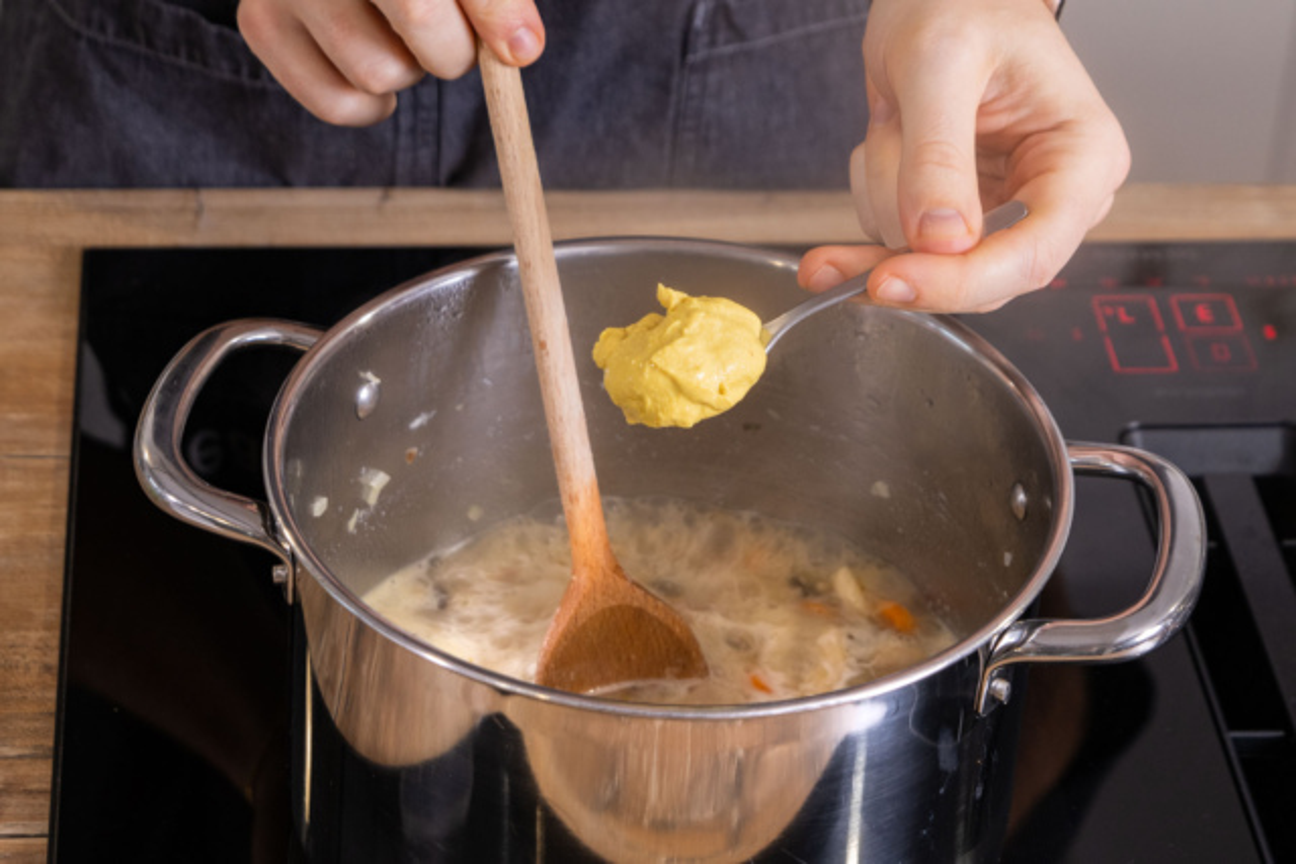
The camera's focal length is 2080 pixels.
### How wide should I open the fingers to get around the wooden spoon handle @ (543,310) (cm)?
1.1

### What's the 3D distance the wooden spoon handle @ (543,310) to the wooden spoon @ (600,585) (cm)?
9.2

### How far is the wooden spoon handle @ (543,310) from me, looking through this camera (cm)?
64.6

